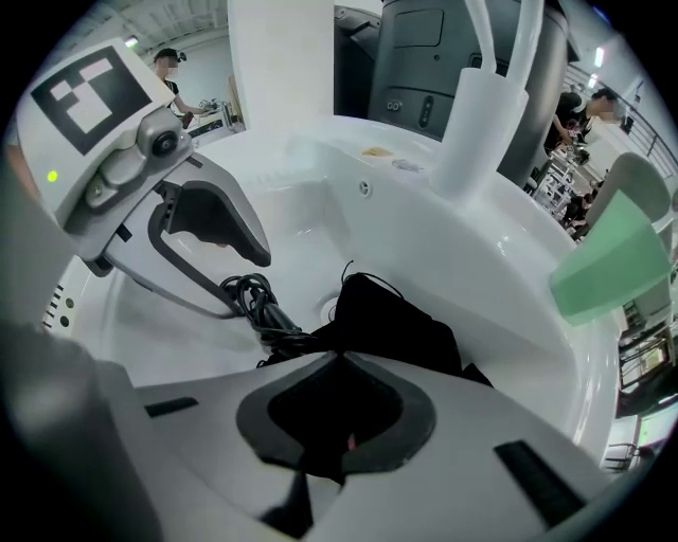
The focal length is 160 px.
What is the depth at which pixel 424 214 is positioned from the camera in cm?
14.0

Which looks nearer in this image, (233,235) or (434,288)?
(233,235)

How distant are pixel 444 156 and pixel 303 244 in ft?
0.781

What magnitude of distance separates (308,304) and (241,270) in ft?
0.426

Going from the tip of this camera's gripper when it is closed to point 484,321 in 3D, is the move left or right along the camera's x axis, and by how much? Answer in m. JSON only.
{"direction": "right", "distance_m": 0.140}

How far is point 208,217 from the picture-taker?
109 millimetres

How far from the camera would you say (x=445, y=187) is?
121 mm

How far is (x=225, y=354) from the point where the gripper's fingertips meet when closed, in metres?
0.177

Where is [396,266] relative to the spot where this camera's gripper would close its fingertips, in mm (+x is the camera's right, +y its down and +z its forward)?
(77, -60, 90)

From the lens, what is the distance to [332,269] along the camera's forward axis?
26.0 centimetres

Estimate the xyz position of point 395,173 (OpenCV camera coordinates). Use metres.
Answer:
(0.061, -0.110, 0.156)

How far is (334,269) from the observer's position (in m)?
0.260

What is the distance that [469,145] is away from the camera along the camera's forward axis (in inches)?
3.29

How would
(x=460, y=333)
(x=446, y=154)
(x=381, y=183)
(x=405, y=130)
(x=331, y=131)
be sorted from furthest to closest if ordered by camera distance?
1. (x=331, y=131)
2. (x=405, y=130)
3. (x=381, y=183)
4. (x=460, y=333)
5. (x=446, y=154)

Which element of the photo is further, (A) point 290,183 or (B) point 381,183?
(A) point 290,183

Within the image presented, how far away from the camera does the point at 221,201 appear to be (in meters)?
0.101

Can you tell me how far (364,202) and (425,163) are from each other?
0.317 ft

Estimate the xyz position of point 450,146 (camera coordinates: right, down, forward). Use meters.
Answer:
(0.093, -0.106, 0.099)

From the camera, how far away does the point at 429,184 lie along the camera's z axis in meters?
0.138

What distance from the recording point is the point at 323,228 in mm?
295

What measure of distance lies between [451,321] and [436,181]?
0.144 m

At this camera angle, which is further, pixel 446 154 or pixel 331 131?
pixel 331 131

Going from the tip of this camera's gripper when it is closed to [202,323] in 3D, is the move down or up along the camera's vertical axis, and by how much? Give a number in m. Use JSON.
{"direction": "down", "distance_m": 0.024}

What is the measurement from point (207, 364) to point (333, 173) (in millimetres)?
342

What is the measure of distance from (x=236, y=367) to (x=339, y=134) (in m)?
0.408

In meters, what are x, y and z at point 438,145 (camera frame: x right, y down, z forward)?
(0.130, -0.169, 0.161)

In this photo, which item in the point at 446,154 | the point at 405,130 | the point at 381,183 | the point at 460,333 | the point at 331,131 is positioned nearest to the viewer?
the point at 446,154
